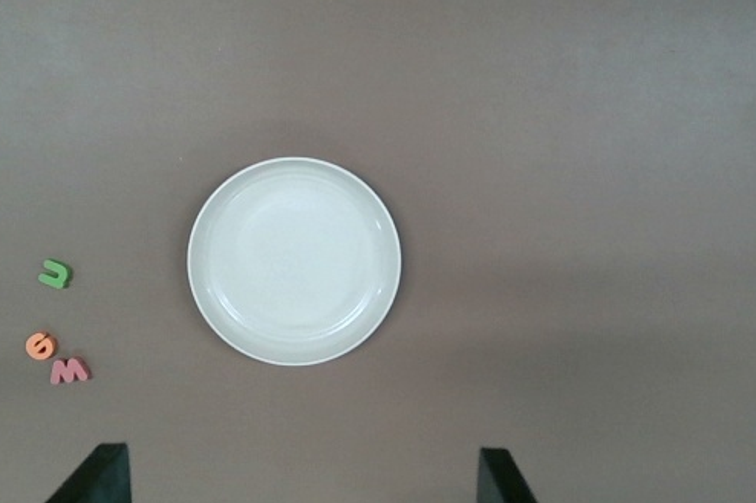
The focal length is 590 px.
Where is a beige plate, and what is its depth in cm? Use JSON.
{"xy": [294, 260], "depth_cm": 57.2}
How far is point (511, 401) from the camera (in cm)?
61.3
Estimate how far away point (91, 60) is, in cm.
53.6
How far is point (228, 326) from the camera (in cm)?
57.1
